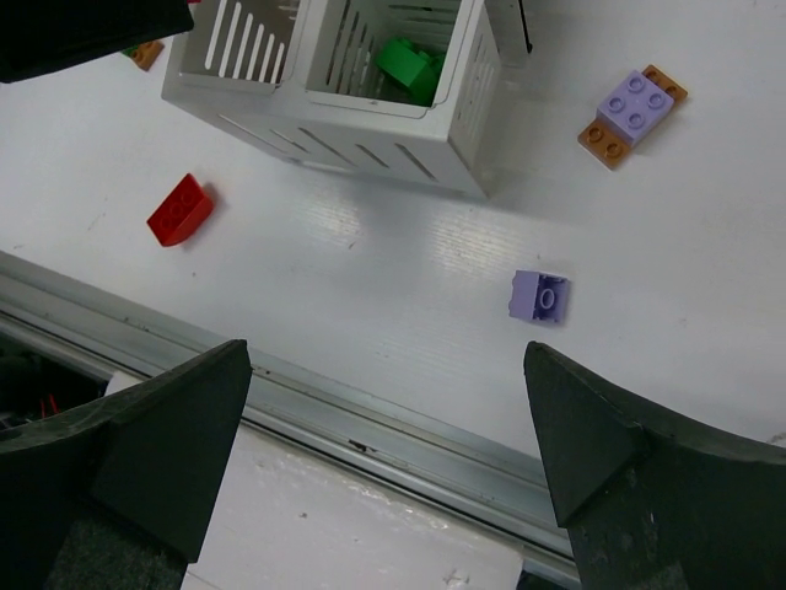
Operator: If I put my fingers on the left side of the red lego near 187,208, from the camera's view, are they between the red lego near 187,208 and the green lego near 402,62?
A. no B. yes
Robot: A. no
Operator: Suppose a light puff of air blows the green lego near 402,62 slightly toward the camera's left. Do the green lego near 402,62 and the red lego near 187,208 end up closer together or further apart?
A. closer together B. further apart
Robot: A. closer together
